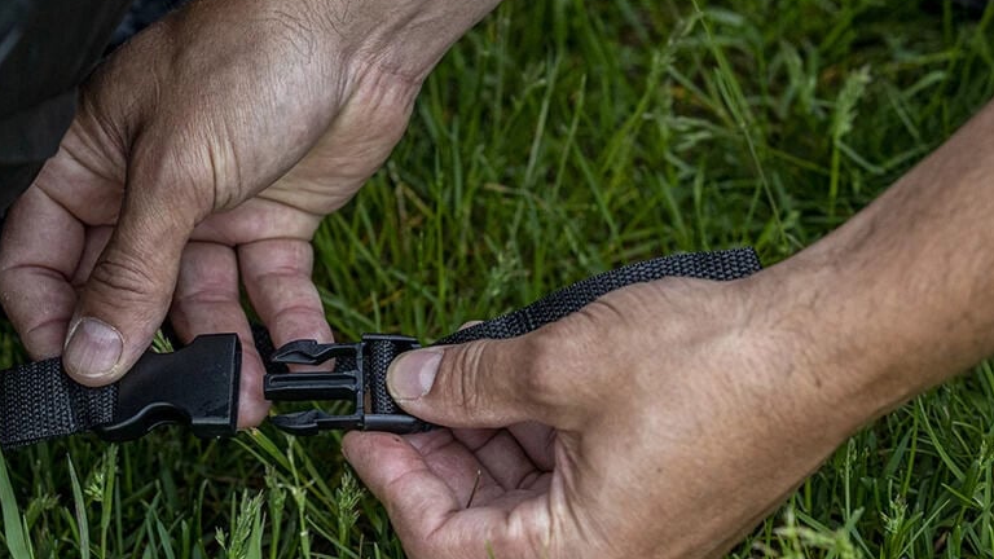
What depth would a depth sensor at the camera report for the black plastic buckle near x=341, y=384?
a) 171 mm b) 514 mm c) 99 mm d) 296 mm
b
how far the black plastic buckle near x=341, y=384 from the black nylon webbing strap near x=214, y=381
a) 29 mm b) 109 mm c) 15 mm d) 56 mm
a
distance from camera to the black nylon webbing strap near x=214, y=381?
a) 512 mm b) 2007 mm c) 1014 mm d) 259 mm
a
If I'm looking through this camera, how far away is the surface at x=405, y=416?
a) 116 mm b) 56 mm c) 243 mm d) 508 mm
d
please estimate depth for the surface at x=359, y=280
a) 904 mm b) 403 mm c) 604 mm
c
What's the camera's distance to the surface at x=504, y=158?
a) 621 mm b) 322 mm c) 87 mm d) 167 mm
a
